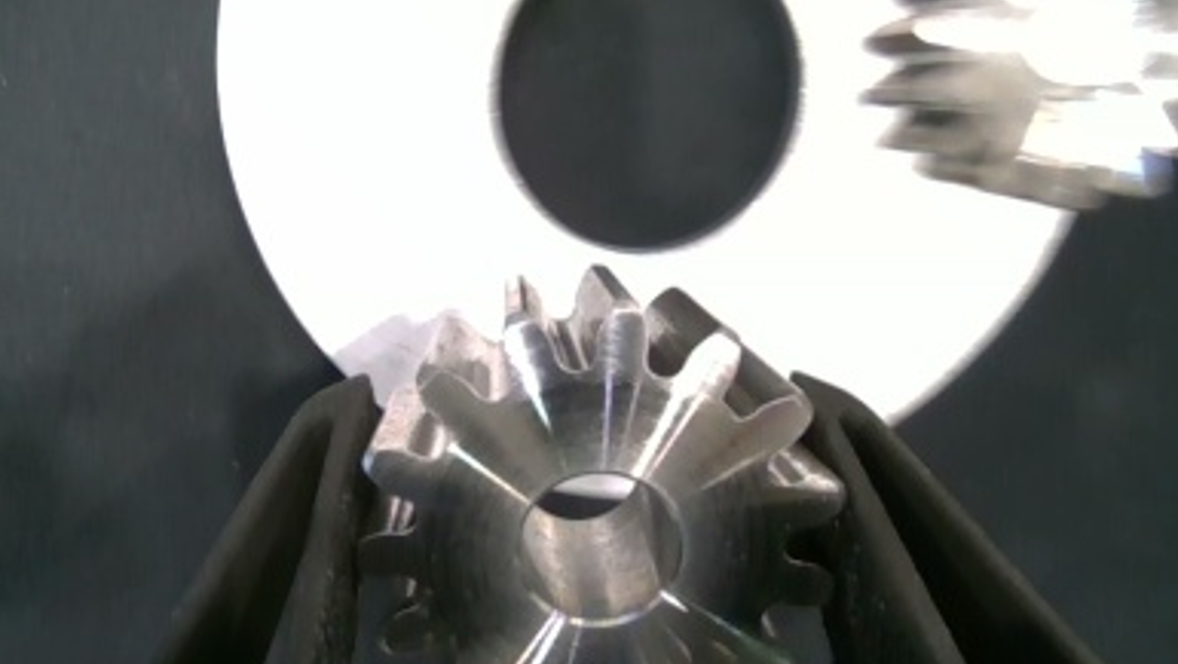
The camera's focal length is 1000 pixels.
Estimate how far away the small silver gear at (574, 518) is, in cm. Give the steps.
Physical size: about 4.4 cm
Edges: (387, 420), (764, 617)
Apparent size = sqrt((764 - 387)^2 + (617 - 420)^2) = 425 px
Distance from the camera = focal length * physical size / apparent size = 1000 * 4.4 / 425 = 10.4 cm
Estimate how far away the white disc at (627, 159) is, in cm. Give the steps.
Physical size: about 11.1 cm
Edges: (231, 159), (913, 159)
Apparent size = 913 - 231 = 682 px
Distance from the camera = focal length * physical size / apparent size = 1000 * 11.1 / 682 = 16.3 cm
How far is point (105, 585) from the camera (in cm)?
19.7
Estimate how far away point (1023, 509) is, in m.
0.18
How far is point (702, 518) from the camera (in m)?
0.10
